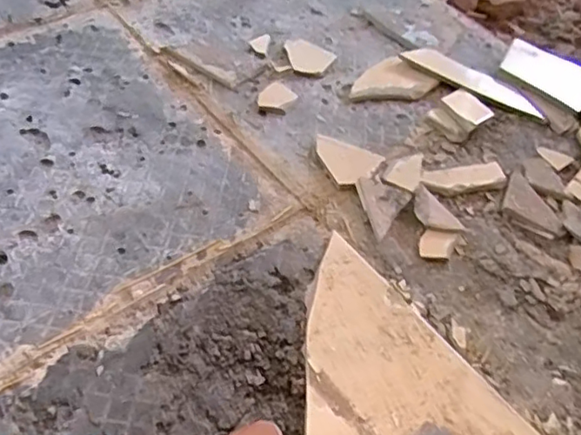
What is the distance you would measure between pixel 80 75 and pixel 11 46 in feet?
0.403

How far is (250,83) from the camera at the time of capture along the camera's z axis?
0.857m

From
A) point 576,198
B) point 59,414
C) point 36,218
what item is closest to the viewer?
point 59,414

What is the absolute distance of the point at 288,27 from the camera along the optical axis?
0.968 m

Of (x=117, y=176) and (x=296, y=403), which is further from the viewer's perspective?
(x=117, y=176)

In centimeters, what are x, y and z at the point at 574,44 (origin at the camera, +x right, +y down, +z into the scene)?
(54.2, -32.9, 113.7)

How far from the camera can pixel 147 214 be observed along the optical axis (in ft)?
2.287

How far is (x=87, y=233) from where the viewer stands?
0.675 m

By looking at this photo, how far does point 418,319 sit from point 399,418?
0.366 ft

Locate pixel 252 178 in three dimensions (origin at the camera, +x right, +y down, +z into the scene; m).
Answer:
(-0.048, -0.049, 0.754)

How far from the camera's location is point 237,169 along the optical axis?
759 millimetres

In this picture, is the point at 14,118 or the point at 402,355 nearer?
the point at 402,355

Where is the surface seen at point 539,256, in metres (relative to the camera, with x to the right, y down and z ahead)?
(0.294, 0.046, 0.704)

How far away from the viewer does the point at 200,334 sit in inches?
23.79

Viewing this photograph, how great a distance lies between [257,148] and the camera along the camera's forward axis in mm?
785

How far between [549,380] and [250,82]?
545 mm

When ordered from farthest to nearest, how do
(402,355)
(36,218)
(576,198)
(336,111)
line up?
(336,111) > (576,198) > (36,218) > (402,355)

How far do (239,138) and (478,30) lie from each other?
1.613 ft

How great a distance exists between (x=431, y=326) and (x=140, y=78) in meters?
0.535

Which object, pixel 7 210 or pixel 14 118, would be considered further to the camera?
pixel 14 118

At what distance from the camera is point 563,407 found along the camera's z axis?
1.928 feet

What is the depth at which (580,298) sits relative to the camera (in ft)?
2.195

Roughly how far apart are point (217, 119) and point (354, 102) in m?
0.200
